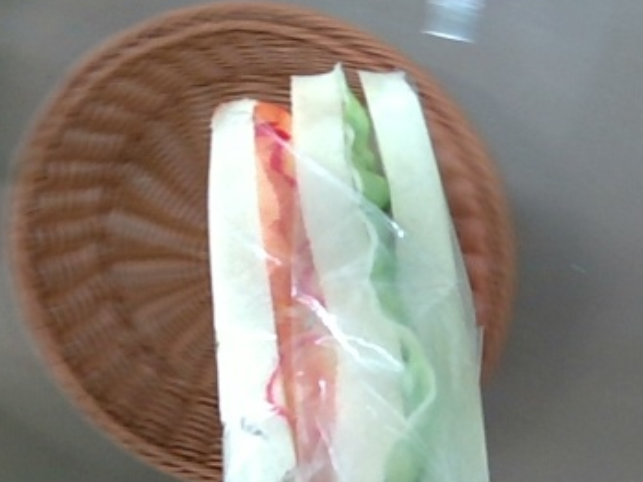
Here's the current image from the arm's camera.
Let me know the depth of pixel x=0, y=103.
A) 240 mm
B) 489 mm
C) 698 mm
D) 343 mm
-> B) 489 mm
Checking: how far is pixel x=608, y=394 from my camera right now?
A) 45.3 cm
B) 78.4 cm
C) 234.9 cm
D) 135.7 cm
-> A) 45.3 cm
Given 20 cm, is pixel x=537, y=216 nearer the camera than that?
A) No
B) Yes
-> A) No
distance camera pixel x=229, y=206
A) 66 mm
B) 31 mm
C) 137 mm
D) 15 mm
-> C) 137 mm
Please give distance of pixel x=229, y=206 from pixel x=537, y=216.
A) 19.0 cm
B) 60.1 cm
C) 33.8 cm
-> C) 33.8 cm
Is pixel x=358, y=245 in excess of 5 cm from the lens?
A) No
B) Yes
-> B) Yes
